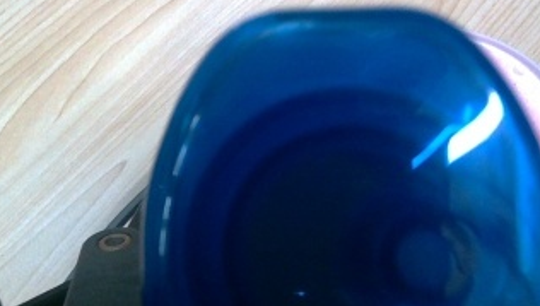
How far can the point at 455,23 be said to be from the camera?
229 millimetres

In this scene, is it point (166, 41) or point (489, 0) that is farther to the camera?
point (489, 0)

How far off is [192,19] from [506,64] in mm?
159

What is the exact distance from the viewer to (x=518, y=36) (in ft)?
0.756

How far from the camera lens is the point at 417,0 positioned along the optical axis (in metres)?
0.232

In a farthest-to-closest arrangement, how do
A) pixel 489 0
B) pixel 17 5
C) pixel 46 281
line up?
pixel 489 0 → pixel 17 5 → pixel 46 281

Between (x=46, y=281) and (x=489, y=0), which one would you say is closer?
(x=46, y=281)

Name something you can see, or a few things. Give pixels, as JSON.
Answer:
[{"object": "blue cup", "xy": [351, 221]}]

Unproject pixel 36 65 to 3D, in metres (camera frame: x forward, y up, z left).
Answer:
(0.205, 0.051, 0.135)

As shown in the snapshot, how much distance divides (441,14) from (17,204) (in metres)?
0.263

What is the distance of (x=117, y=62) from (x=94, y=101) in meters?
0.026

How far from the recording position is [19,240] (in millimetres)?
182

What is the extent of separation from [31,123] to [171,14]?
10.2 centimetres

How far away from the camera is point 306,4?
22.6cm

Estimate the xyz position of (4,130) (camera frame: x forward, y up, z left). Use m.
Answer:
(0.195, 0.013, 0.149)

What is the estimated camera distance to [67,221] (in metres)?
0.186

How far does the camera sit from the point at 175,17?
218 millimetres

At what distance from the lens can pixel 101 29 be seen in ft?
0.699
